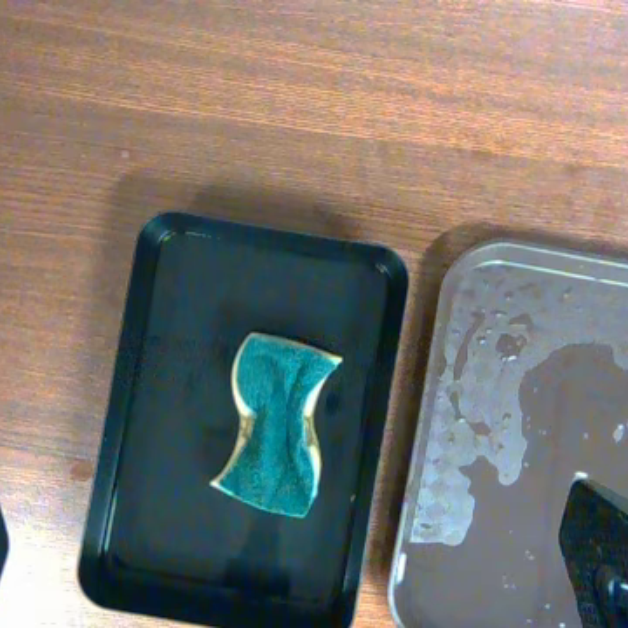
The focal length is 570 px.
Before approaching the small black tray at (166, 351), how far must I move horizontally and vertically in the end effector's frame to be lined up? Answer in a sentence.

To center the small black tray at (166, 351) on the tool axis, the gripper moves 91 mm left and 138 mm down.

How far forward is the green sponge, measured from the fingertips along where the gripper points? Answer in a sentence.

Projected onto the approach axis, the distance from the fingertips to the green sponge comes to 248 mm.

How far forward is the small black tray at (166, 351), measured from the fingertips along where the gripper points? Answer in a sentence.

Projected onto the approach axis, the distance from the fingertips to the small black tray comes to 297 mm.

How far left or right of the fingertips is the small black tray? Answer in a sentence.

For the fingers to line up with the small black tray, the hand should shift 91 mm left.

